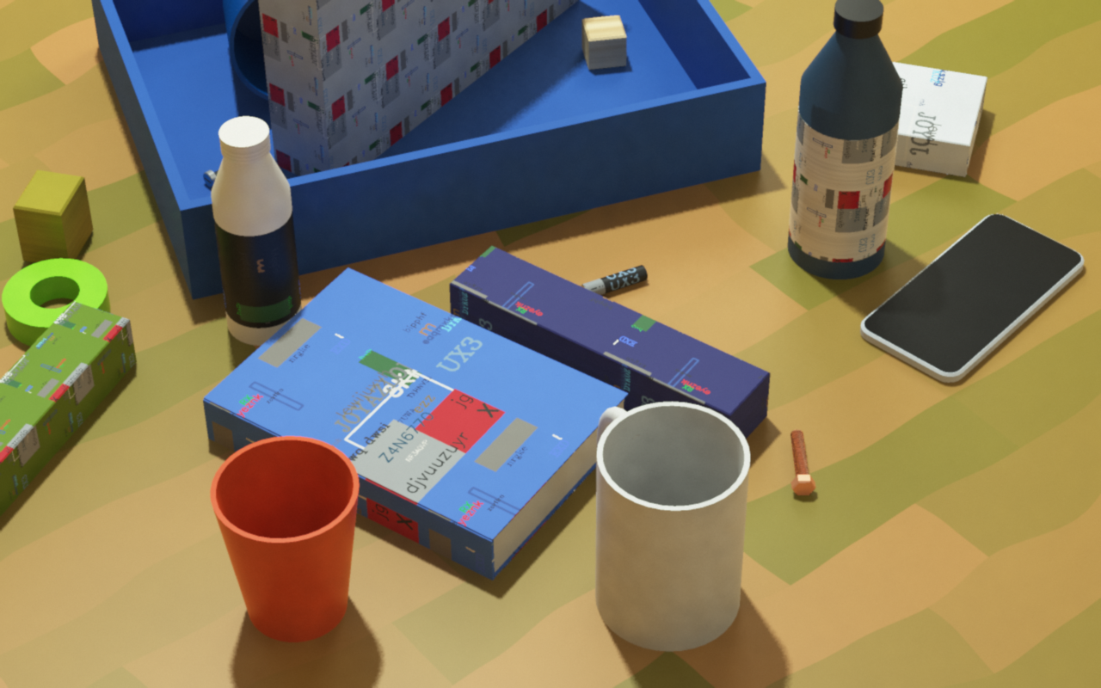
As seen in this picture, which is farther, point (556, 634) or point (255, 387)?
point (255, 387)

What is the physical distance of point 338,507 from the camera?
1371mm

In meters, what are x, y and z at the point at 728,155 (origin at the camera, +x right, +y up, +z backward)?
(0.121, 0.129, -1.668)

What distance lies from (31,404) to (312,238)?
0.743ft

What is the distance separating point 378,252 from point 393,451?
218mm

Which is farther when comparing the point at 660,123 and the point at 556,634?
the point at 660,123

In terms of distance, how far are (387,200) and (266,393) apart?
0.594ft

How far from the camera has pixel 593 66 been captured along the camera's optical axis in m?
1.77

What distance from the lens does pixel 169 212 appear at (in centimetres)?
160.1

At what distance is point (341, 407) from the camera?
4.814 feet

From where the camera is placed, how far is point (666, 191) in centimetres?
167.0

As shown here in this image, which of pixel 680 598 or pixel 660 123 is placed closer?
pixel 680 598

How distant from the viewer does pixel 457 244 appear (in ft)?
5.35

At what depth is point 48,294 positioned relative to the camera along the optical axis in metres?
1.59

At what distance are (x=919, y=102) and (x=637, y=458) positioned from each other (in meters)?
0.45

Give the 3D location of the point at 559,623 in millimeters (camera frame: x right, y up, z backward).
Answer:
(5, -158, -1385)

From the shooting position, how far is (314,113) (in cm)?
162.8
